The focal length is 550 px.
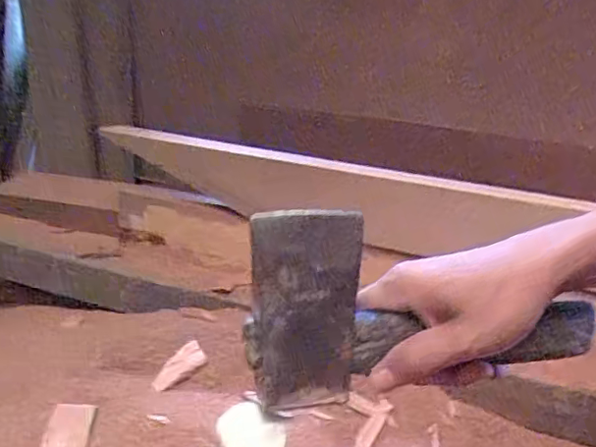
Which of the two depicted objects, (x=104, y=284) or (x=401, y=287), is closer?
(x=401, y=287)

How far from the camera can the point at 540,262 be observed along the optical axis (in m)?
0.326

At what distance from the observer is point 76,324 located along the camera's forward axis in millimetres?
971

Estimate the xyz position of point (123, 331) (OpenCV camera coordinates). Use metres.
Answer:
(-0.288, 0.178, 0.920)

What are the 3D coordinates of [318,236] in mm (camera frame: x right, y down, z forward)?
(12, 7, 310)

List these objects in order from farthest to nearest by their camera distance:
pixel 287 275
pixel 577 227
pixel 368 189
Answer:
pixel 368 189 > pixel 577 227 > pixel 287 275

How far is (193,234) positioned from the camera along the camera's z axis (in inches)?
39.38

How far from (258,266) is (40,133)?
3.796 ft

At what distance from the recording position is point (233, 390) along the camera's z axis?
2.564ft

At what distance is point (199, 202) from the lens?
3.314 feet

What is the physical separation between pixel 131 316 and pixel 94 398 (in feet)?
0.750

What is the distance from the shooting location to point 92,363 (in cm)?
82.1

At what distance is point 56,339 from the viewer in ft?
2.951

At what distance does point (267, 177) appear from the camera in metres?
0.933

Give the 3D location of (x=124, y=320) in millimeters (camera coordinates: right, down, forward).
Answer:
(-304, 170, 976)

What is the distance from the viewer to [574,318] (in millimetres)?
370

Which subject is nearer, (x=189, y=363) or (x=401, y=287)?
(x=401, y=287)

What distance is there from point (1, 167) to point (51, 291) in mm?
525

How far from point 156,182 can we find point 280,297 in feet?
2.701

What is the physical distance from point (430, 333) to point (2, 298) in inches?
39.14

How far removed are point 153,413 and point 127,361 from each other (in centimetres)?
11.9

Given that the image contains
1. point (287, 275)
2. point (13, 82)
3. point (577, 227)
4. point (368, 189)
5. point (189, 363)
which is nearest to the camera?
point (287, 275)
